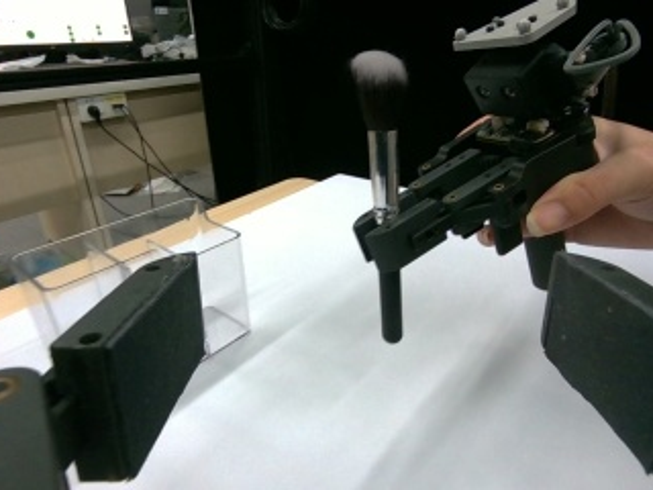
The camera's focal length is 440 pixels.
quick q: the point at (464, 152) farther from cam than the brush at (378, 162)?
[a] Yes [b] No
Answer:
a
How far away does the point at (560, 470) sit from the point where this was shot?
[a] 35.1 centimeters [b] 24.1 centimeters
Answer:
b
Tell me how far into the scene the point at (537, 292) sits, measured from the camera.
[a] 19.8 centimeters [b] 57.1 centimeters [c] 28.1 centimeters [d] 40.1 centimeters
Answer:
d
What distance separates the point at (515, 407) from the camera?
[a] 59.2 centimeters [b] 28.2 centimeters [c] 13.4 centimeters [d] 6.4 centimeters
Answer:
b
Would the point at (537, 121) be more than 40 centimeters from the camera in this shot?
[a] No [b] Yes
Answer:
a
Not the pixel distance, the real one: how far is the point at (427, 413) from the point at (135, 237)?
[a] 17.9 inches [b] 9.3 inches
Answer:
b
